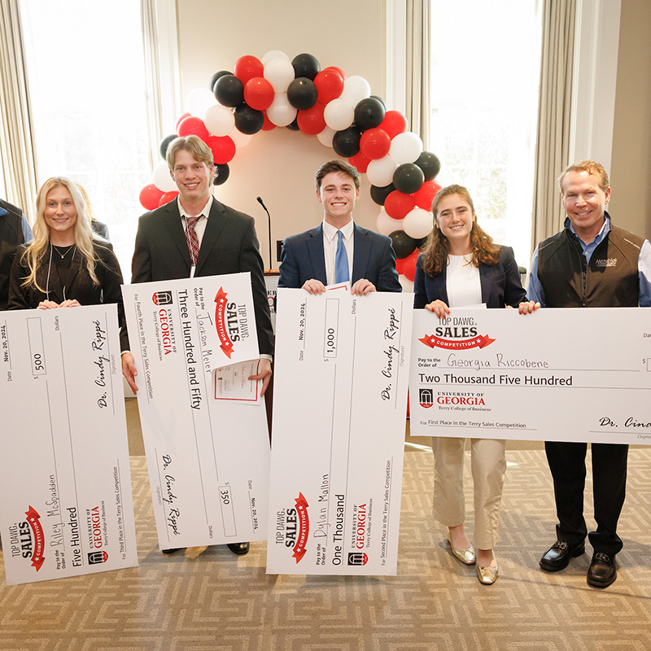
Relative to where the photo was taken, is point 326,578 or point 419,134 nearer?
point 326,578

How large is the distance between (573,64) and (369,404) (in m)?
3.80

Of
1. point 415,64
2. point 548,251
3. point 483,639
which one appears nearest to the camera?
point 483,639

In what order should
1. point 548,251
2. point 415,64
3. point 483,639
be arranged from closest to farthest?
point 483,639, point 548,251, point 415,64

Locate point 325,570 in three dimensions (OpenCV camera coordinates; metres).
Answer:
(0.00, 0.97, 2.18)

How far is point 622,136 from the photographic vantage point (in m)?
4.53

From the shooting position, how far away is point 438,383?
2189 millimetres

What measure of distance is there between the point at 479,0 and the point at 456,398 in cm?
394

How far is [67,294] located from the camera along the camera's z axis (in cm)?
235

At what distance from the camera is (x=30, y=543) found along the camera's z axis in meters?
2.23

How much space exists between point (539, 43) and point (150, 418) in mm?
4239

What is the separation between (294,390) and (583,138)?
367cm

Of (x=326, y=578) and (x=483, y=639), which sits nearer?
(x=483, y=639)

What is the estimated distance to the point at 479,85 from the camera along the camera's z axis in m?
4.73

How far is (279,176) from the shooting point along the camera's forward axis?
4465 millimetres

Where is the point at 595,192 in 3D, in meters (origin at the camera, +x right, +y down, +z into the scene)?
(1.03, -0.51, 2.09)

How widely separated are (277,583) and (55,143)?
422 cm

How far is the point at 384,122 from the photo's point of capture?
390 centimetres

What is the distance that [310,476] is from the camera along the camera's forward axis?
2148 millimetres

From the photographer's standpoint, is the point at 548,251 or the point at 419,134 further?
the point at 419,134

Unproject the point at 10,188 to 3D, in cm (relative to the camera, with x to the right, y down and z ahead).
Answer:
(-256, -112, 448)

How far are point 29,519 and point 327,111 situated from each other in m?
3.04

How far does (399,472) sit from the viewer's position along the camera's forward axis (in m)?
2.13
